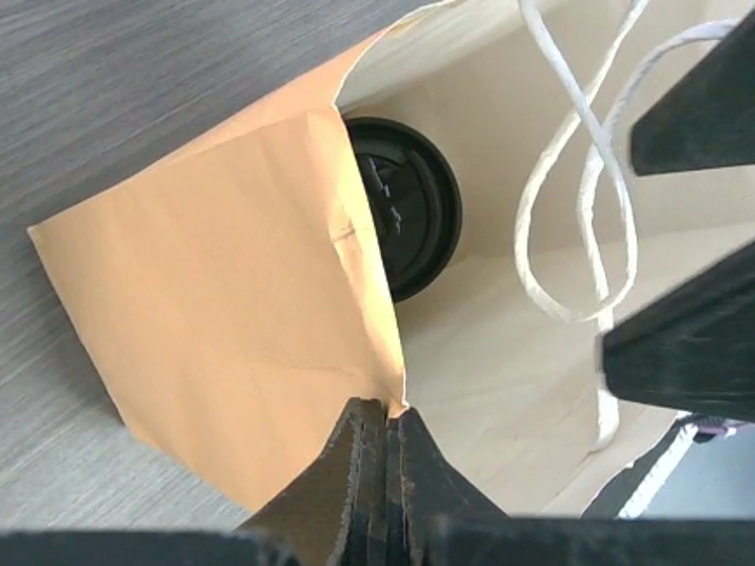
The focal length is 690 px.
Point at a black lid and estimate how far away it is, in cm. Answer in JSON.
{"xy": [409, 183], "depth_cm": 30.6}
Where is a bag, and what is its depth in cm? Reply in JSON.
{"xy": [220, 279], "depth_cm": 17.1}
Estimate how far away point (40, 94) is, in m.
0.333
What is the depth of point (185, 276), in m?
0.187
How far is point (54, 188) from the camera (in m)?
0.337
